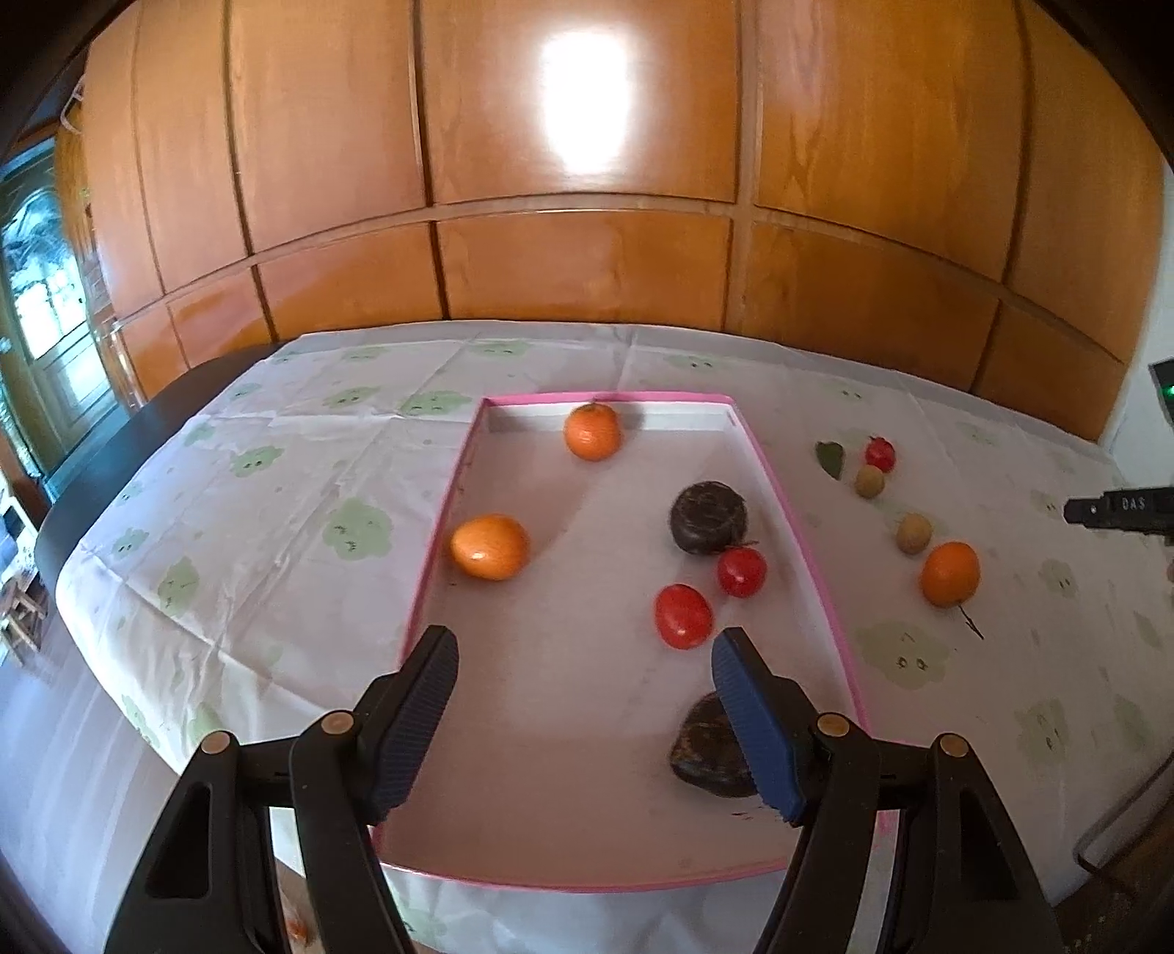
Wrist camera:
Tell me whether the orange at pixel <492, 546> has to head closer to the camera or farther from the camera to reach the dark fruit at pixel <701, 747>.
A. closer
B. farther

A

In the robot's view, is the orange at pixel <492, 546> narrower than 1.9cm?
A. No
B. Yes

A

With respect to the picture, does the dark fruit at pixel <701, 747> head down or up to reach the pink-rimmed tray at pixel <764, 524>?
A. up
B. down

A

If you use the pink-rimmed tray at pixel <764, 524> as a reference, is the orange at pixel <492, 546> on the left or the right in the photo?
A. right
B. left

B

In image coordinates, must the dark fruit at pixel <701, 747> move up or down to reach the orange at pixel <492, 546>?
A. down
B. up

B

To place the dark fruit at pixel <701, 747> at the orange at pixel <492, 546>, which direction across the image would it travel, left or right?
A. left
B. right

A

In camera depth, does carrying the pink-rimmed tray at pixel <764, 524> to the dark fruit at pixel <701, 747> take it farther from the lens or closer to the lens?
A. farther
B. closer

B

